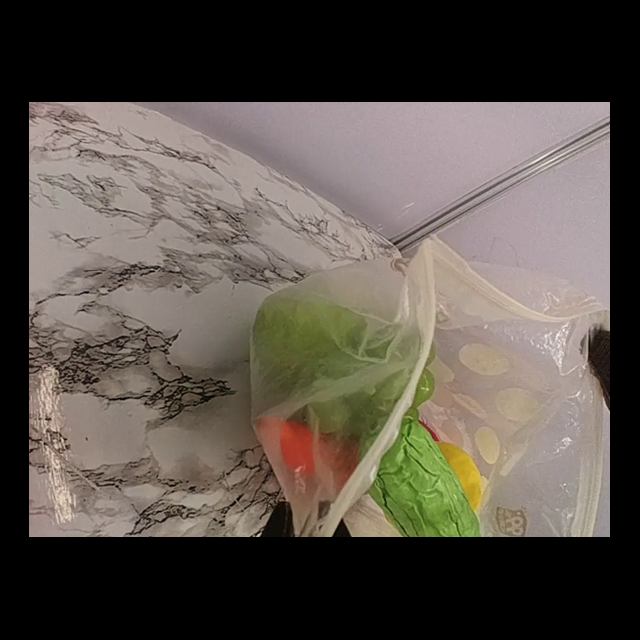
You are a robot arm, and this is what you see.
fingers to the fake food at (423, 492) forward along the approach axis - 3.3 cm
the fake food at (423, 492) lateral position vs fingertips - right by 5.5 cm
